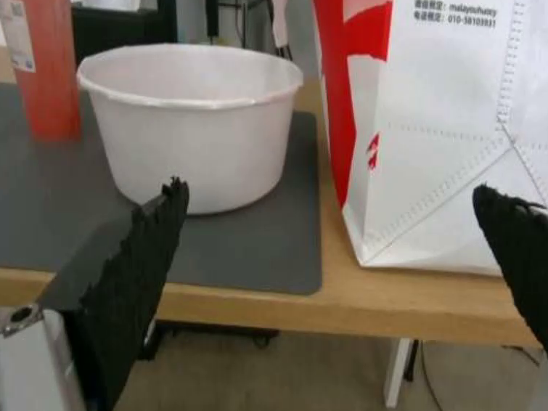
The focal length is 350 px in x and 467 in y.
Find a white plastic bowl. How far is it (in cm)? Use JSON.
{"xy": [197, 113], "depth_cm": 29.2}
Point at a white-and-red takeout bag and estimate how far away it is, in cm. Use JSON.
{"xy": [487, 57], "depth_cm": 24.5}
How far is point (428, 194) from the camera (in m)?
0.277
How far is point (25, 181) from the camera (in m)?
0.372
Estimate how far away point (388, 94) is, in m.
0.261
